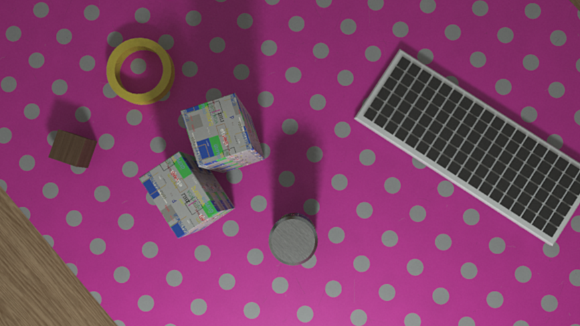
Question: What distance is the box at (222, 134) from the camera at? I need it in cm. Round it. Return JSON.
Answer: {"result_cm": 64}

Question: What distance is the keyboard at (476, 147) from the camera at? I need it in cm. Round it. Return JSON.
Answer: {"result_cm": 82}

Question: What distance is the block at (72, 149) from the camera at? I need it in cm. Round it. Return JSON.
Answer: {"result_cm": 80}

Question: What distance is pixel (530, 232) from the camera at? I need it in cm. Round it. Return JSON.
Answer: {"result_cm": 81}

Question: What distance is pixel (515, 164) from the camera at? I need it in cm. Round it. Return JSON.
Answer: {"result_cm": 81}

Question: What distance is pixel (143, 281) from the camera at? I need it in cm. Round it. Return JSON.
Answer: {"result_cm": 83}

